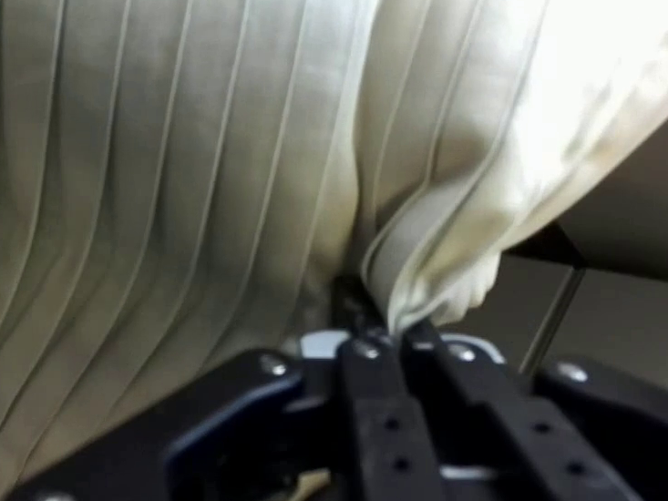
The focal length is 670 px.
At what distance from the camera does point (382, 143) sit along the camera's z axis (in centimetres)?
15.6

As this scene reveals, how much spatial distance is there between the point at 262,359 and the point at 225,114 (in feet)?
0.209

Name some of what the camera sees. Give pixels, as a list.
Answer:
- pillow (90, 160)

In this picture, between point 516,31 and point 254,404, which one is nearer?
point 254,404

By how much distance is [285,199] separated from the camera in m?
0.160

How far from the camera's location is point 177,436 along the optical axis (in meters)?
0.098

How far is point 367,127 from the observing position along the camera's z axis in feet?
0.512

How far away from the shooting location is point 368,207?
0.532 ft

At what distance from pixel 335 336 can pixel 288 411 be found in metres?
0.030

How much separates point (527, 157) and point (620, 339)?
46.67 inches

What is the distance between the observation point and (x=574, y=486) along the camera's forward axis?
0.291 ft

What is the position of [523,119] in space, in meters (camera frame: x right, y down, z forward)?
(0.040, -0.028, 0.152)

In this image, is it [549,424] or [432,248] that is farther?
[432,248]

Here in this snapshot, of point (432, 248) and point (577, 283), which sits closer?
point (432, 248)

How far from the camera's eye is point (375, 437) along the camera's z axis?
0.313ft

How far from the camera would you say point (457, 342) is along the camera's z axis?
0.136 metres

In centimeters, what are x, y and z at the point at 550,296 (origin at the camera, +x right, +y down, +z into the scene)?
(39.6, 8.6, 130.8)

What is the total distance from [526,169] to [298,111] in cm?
5.2
